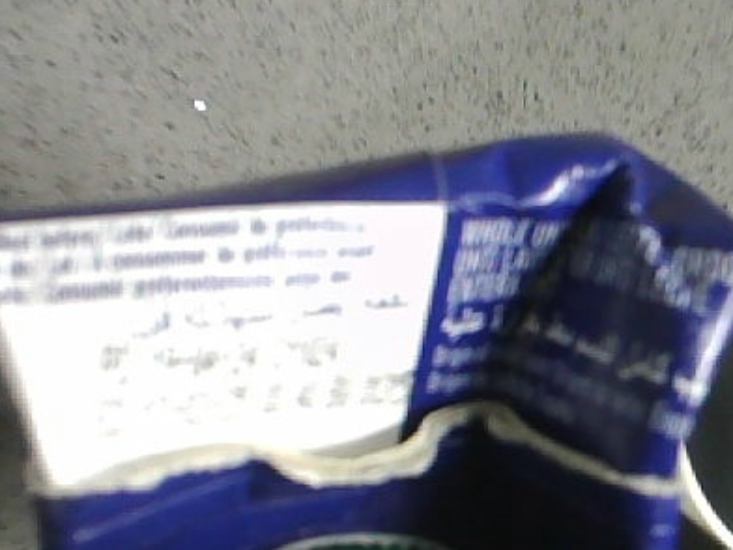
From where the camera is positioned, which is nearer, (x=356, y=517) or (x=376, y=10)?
(x=356, y=517)

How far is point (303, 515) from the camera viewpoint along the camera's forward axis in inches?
3.06

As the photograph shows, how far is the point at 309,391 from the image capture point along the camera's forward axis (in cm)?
7.4

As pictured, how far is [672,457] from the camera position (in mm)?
69

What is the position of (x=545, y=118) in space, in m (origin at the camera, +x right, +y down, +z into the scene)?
(0.071, -0.062, 0.361)

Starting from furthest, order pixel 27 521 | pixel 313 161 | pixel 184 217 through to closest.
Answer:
1. pixel 313 161
2. pixel 27 521
3. pixel 184 217

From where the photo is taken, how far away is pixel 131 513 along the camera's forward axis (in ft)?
0.229

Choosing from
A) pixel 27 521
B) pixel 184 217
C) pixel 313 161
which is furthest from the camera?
pixel 313 161

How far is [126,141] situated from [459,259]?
0.273 metres

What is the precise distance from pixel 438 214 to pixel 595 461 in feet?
0.078

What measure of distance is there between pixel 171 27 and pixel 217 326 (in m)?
0.294

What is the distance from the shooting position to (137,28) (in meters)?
0.336

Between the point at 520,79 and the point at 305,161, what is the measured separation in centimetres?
9.5

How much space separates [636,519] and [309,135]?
0.926 ft

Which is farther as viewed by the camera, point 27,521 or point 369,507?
point 27,521

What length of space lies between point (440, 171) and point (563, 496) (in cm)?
2.9

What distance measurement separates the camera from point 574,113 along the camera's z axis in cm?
36.3

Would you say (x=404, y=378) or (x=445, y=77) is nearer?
(x=404, y=378)

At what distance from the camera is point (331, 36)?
351 mm

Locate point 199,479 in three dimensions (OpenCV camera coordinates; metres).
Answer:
(-0.013, 0.016, 0.071)

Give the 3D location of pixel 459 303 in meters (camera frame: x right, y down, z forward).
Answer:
(0.008, 0.002, 0.075)

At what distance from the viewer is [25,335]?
61 mm

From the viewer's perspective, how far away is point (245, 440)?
0.073 meters
